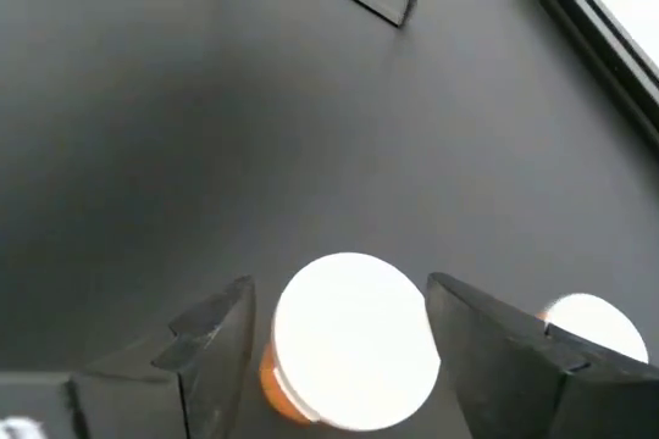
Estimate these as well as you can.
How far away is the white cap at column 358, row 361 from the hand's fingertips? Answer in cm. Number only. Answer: 1.9
